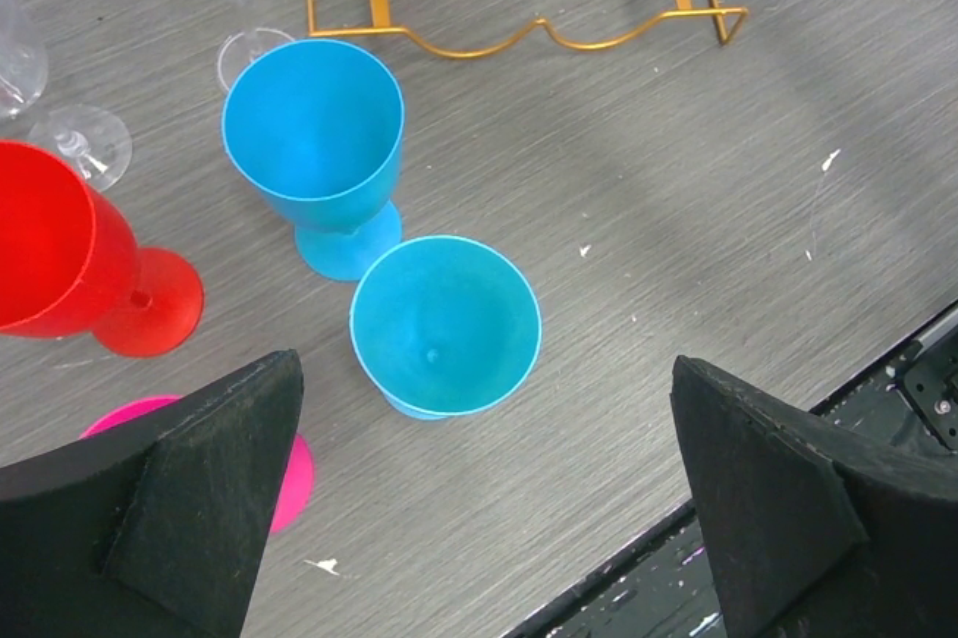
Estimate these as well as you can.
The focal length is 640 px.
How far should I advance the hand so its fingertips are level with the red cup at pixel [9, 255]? 5.4 inches in the pointing direction.
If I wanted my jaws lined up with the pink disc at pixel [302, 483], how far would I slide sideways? Estimate: 4.7 inches left.
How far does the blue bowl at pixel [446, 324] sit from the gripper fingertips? I'd put it at 8.6 inches.
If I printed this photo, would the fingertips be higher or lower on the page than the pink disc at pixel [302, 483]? The fingertips are higher in the photo.
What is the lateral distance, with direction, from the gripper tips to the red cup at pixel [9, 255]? It's 9.6 inches left.
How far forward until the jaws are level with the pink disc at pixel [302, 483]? Looks like 3.3 inches.
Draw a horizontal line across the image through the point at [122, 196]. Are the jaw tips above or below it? The jaw tips appear below the point at [122, 196] in the image.
